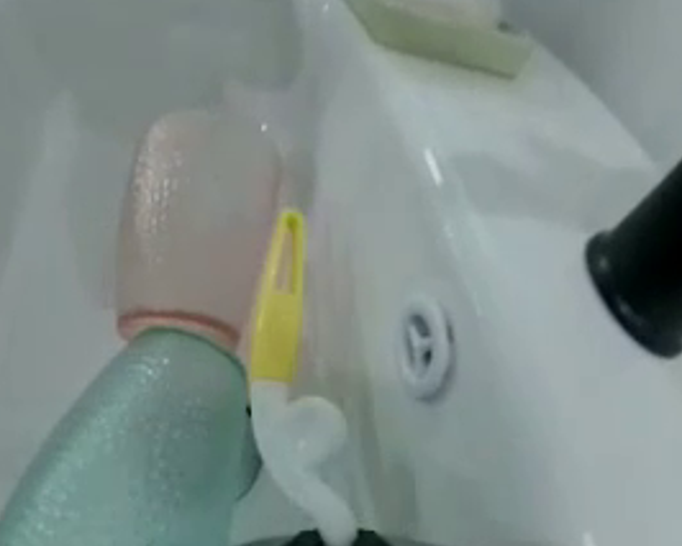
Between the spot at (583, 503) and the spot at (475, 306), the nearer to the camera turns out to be the spot at (583, 503).
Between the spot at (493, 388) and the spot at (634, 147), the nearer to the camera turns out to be the spot at (493, 388).
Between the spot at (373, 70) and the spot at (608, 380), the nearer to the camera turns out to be the spot at (608, 380).
